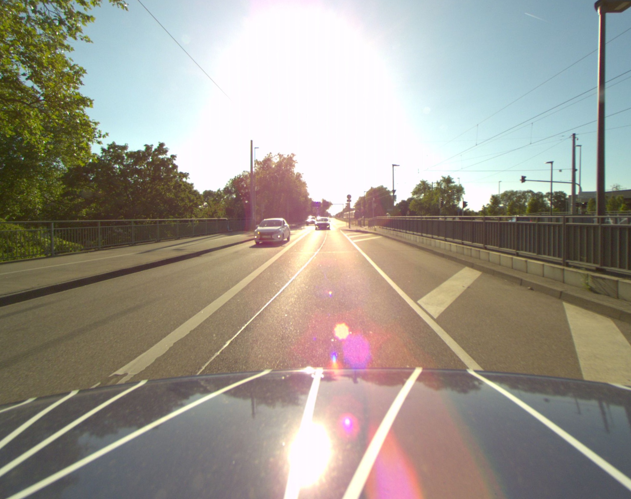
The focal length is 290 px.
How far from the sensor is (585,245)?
5.01 metres

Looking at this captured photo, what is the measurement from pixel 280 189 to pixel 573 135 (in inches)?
1667

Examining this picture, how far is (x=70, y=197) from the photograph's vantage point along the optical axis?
26718 mm

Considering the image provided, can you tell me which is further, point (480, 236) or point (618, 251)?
point (480, 236)

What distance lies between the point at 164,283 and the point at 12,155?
33.3 m

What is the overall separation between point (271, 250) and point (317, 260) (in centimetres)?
434

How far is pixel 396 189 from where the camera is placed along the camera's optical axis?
20.5m

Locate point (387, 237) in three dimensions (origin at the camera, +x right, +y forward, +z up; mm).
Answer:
(4739, 19181, 854)

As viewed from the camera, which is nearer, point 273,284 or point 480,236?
point 273,284

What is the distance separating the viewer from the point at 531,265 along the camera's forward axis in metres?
6.56

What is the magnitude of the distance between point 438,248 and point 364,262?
351cm

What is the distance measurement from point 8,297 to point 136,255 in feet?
19.9

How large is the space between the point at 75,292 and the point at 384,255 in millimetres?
9568

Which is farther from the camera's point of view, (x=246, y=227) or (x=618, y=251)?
(x=246, y=227)

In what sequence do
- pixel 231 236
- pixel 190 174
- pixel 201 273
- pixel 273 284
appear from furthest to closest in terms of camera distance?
pixel 190 174 > pixel 231 236 > pixel 201 273 > pixel 273 284

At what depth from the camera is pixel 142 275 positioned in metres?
9.42

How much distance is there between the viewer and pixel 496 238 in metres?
7.73

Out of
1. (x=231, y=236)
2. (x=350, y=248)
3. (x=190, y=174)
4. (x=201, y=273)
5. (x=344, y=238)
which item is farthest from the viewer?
(x=190, y=174)

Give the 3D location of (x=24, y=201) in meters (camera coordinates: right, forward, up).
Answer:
(-25.62, 25.88, 4.27)

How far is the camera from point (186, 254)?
12663 millimetres

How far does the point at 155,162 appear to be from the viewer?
2696 cm

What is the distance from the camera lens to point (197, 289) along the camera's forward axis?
722 cm

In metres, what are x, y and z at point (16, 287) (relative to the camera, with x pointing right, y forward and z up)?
(-6.95, 7.04, -0.87)
